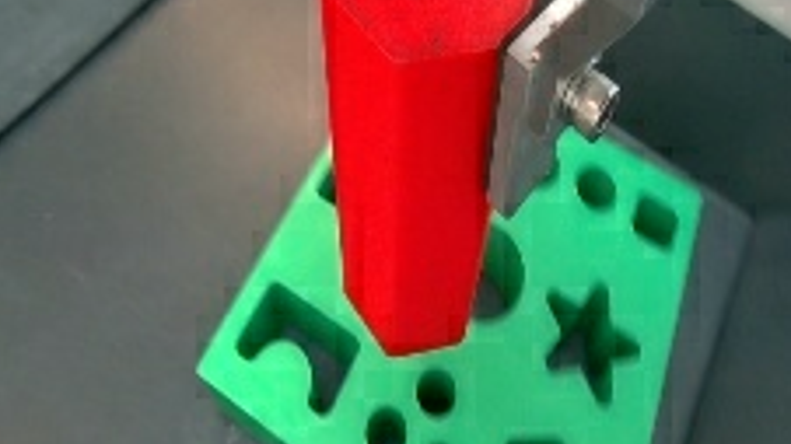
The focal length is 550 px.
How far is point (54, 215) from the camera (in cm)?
39.2
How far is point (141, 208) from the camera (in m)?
0.397
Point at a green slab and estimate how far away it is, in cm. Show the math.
Location: (558, 389)
Opposite edges: (228, 318), (656, 411)
Apparent size = √((656 - 228)² + (411 - 318)²) = 438 px
Real size ≈ 24.1 cm
Depth = focal length × real size / apparent size = 550 × 24.1 / 438 = 30.3 cm
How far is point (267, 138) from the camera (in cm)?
42.6
